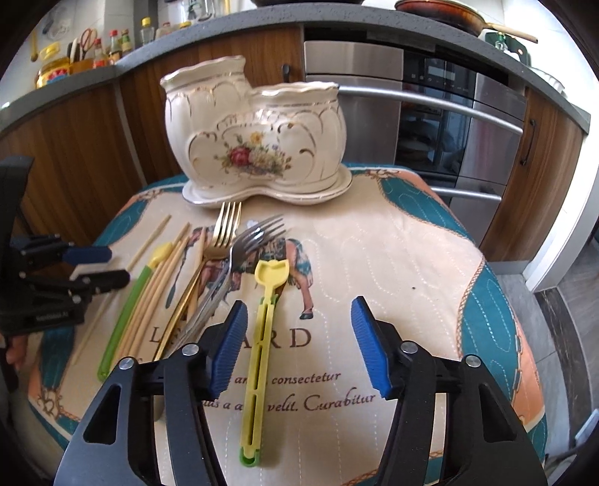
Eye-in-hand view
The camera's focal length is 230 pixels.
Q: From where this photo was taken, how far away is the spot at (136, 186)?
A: It's about 510 millimeters away.
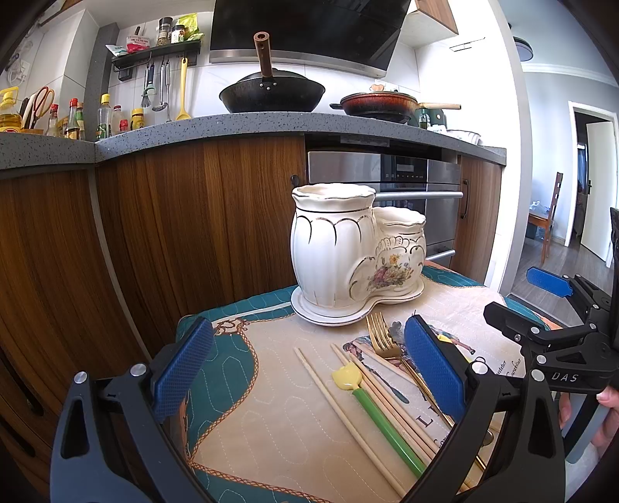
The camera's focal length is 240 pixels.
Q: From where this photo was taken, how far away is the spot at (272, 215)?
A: It's about 504 millimeters away.
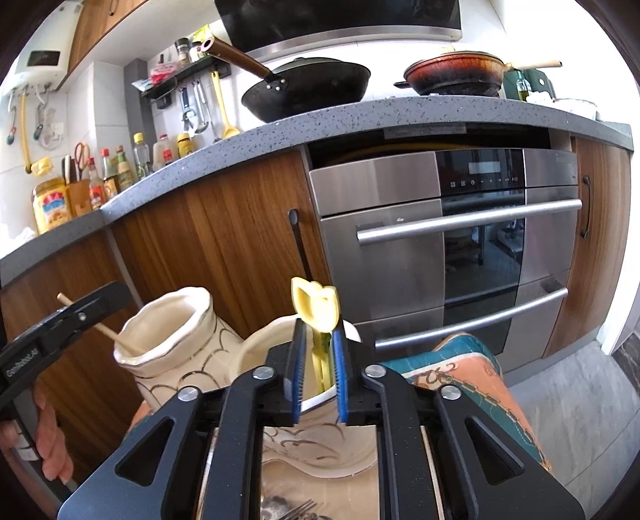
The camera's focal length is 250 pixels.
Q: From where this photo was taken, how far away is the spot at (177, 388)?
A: It's about 110 millimeters away.
